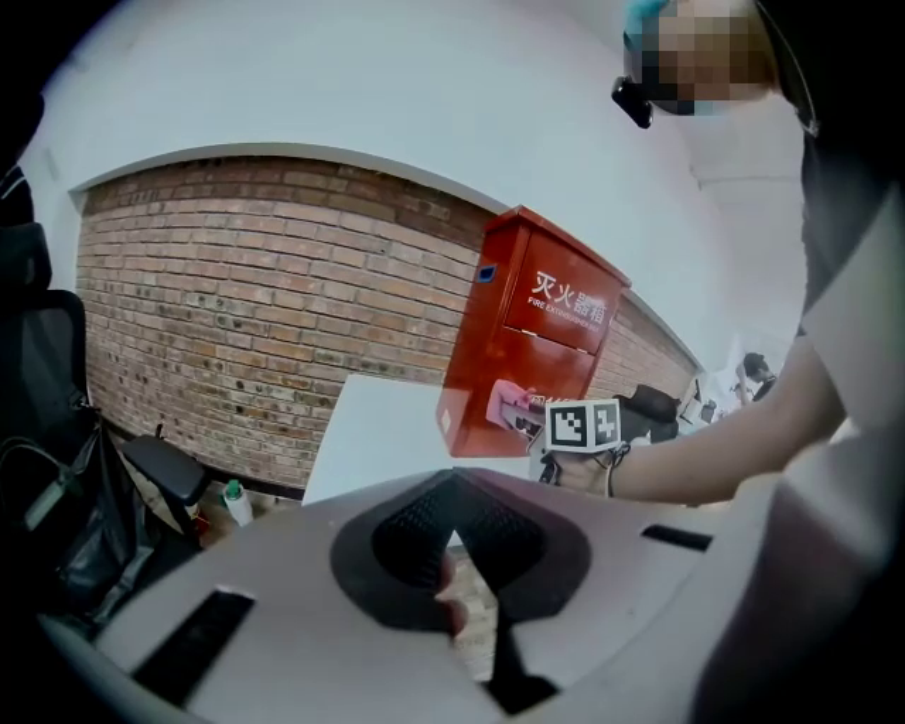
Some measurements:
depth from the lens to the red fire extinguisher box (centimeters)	40
